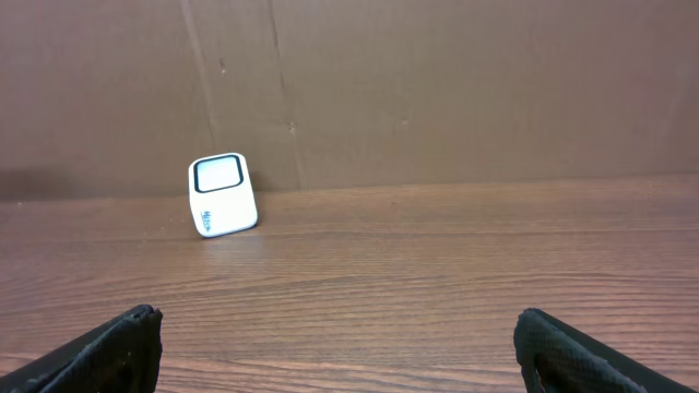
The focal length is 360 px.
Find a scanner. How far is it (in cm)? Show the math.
Location: (224, 195)
Opposite edges: (188, 201), (251, 187)
Span in pixels = sqrt((251 - 188)^2 + (201 - 187)^2) = 65 px
Real span: about 9.0 cm
Depth = focal length * real span / span in pixels = 360 * 9.0 / 65 = 49.8 cm
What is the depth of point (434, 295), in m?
0.37
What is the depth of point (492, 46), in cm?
51.6
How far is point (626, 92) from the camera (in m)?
0.52
